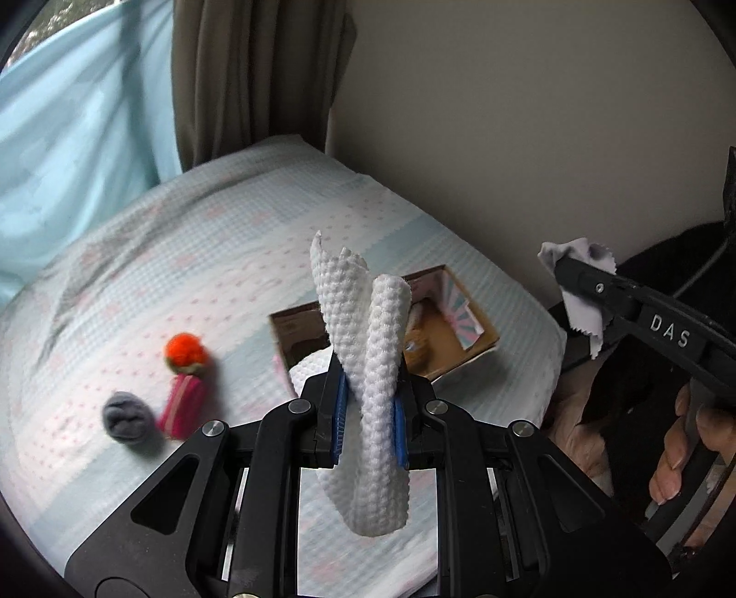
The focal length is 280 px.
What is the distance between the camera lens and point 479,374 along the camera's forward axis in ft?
1.468

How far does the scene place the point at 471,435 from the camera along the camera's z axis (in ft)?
0.213

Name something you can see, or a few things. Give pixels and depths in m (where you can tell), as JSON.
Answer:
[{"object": "white waffle-textured cloth", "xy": [373, 368], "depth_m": 0.096}, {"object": "open cardboard box", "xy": [479, 322], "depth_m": 0.412}, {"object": "orange pompom toy", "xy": [184, 352], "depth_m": 0.351}, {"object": "grey sock ball", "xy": [127, 416]}]

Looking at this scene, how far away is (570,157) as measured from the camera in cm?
46.9

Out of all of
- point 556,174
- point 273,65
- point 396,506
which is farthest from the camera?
point 273,65

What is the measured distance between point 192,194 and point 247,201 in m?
0.147

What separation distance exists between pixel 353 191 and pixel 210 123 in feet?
1.515

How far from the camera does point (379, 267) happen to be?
1.848 feet

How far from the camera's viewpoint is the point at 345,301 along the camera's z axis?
4.32 inches

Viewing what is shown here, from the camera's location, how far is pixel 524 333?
52.7cm

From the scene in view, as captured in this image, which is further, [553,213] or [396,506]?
[553,213]

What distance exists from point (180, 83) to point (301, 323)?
69.5 cm

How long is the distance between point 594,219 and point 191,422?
2.923 feet

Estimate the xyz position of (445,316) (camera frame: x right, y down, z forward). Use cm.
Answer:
(13.9, 5.4, 49.1)

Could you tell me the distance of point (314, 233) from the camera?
585 mm

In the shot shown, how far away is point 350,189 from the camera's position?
0.725 metres

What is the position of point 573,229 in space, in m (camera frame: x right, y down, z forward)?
(0.504, -0.140, 0.546)
